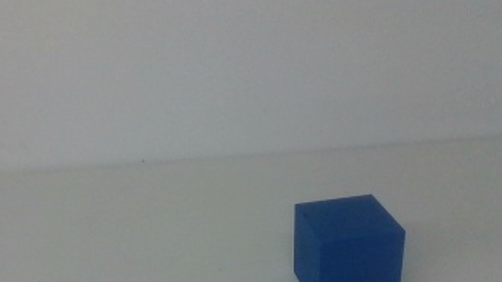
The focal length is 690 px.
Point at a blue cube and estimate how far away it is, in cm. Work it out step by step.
Pixel: (351, 236)
Opposite edges: (294, 260), (402, 246)
Size in pixels = √((402 − 294)² + (260 − 246)²) = 109 px
Physical size ≈ 6.8 cm
Distance = focal length × physical size / size in pixels = 690 × 6.8 / 109 = 43.0 cm
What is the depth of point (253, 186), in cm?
58.8
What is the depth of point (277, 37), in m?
0.586
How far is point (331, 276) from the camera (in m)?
0.403
